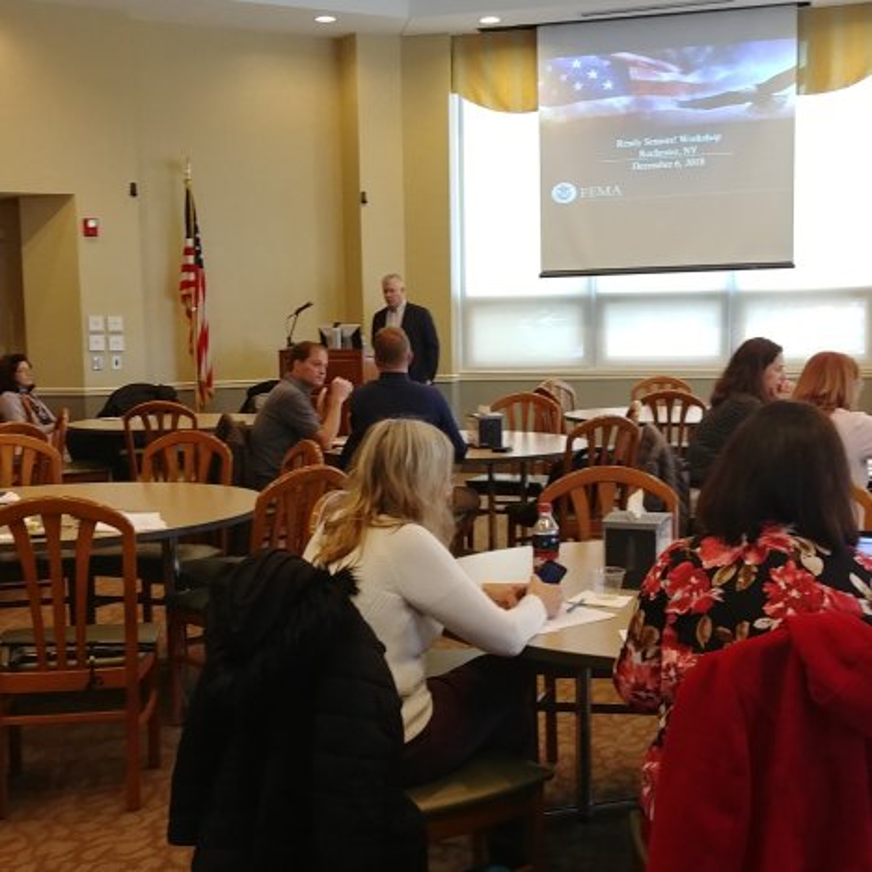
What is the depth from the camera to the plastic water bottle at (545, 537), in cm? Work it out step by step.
Edge pixels: (544, 503), (546, 562)
Actual size parallel to the image plane ≈ 15.0 cm
Apparent size = √((546 − 544)² + (562 − 503)²) = 59 px
Focal length ≈ 1120 px
Distance = focal length × actual size / apparent size = 1120 × 15.0 / 59 = 284.7 cm
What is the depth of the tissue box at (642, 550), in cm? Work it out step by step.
Edge pixels: (633, 512), (633, 590)
Actual size parallel to the image plane ≈ 18.8 cm
Apparent size = 590 − 512 = 78 px
Distance = focal length × actual size / apparent size = 1120 × 18.8 / 78 = 269.9 cm
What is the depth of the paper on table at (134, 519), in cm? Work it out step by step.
Edge pixels: (97, 522), (166, 522)
Actual size parallel to the image plane ≈ 21.2 cm
Apparent size = 166 − 97 = 69 px
Distance = focal length × actual size / apparent size = 1120 × 21.2 / 69 = 344.1 cm
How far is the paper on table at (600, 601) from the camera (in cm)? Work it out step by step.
Edge pixels: (570, 598), (628, 603)
Actual size parallel to the image plane ≈ 13.3 cm
Apparent size = √((628 − 570)² + (603 − 598)²) = 58 px
Distance = focal length × actual size / apparent size = 1120 × 13.3 / 58 = 256.8 cm
